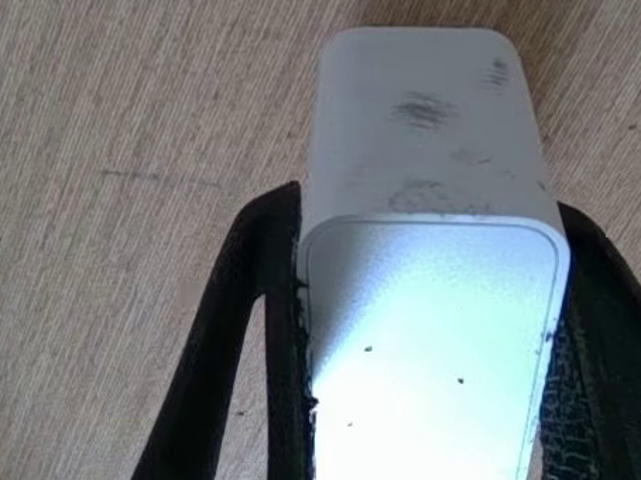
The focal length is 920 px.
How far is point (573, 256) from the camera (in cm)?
11.0
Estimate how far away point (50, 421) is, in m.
0.175
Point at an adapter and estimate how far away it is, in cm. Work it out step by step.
Position in the image: (418, 360)
Edge pixels: (300, 297), (564, 297)
Size in pixels = 564 - 300 = 264 px
Physical size ~ 3.0 cm
Distance from the camera = focal length * physical size / size in pixels = 920 * 3.0 / 264 = 10.5 cm
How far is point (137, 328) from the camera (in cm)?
16.6
